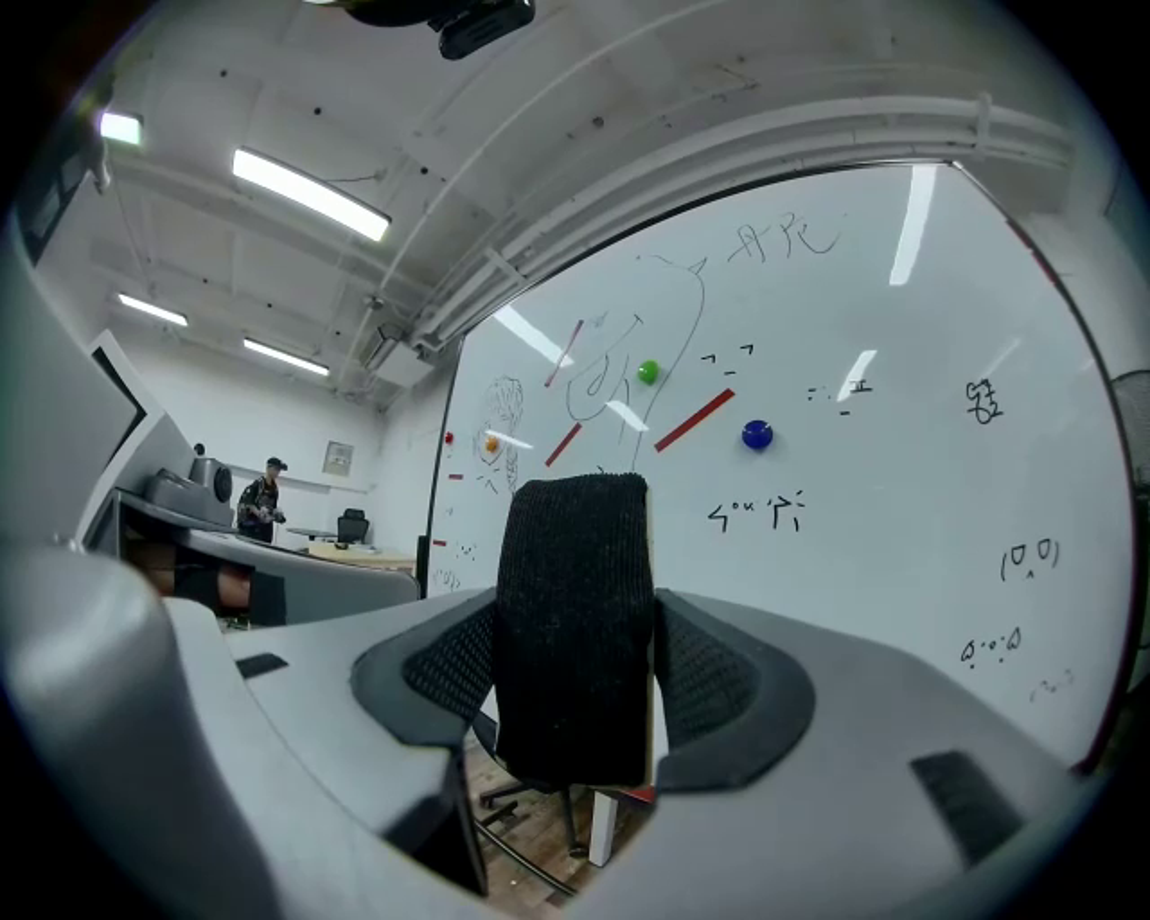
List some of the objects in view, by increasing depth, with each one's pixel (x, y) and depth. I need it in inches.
1. blue round magnet: [757, 433], 9.2 in
2. fluorescent ceiling light: [507, 317], 23.3 in
3. black office chair: [353, 527], 140.5 in
4. framed picture: [338, 457], 149.7 in

